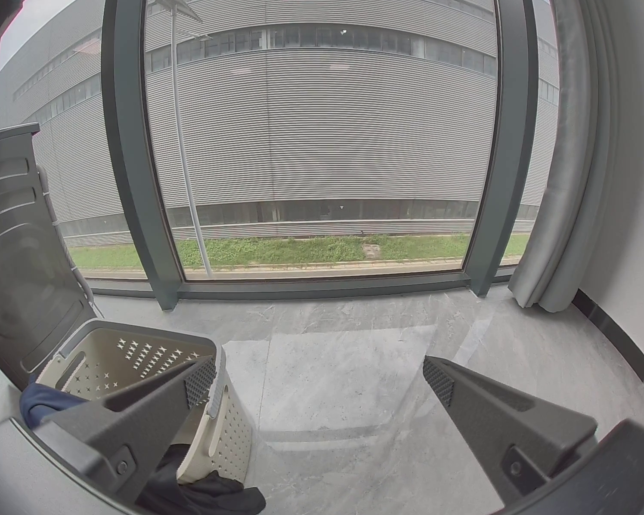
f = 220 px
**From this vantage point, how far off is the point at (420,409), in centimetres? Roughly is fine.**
Relative to the camera, the point at (420,409) sits at a depth of 55 cm.

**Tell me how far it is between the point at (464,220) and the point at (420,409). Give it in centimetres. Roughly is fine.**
The estimated distance from the point at (420,409) to the point at (464,220) is 83 cm.

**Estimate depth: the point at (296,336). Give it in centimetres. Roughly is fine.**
The depth of the point at (296,336) is 80 cm.

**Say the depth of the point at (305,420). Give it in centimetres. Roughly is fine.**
Relative to the camera, the point at (305,420) sits at a depth of 53 cm.

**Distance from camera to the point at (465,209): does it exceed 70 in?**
no

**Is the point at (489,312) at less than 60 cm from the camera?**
no

